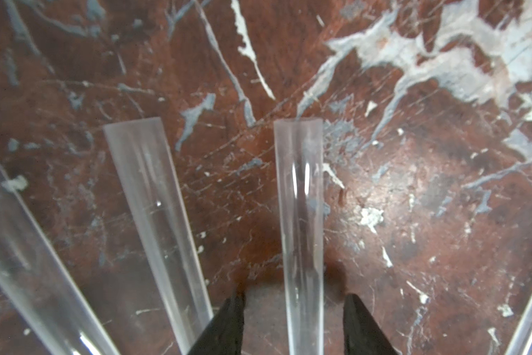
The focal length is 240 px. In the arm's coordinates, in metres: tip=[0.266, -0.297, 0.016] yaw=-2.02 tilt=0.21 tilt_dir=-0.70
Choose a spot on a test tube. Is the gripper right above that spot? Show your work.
Test tube: pixel (299, 134)
Spot straight below the gripper: (291, 298)
Gap right in the image ≈ 0.003 m
Gap up in the image ≈ 0.065 m
Image right, in the arm's axes = (cos(yaw), sin(yaw)) = (cos(-2.02), sin(-2.02)) = (-0.434, -0.901)
Image up, in the arm's axes = (-sin(yaw), cos(yaw)) = (0.901, -0.434)
Move = gap right · image right + gap up · image up = 0.003 · (-0.434, -0.901) + 0.065 · (0.901, -0.434) = (0.057, -0.031) m
Goal = tip + move = (0.266, -0.297) + (0.057, -0.031) = (0.323, -0.328) m
Distance to move = √(0.057² + (-0.031)²) = 0.065 m
Lined up (within 0.02 m)? 0.065 ≥ 0.02, so no
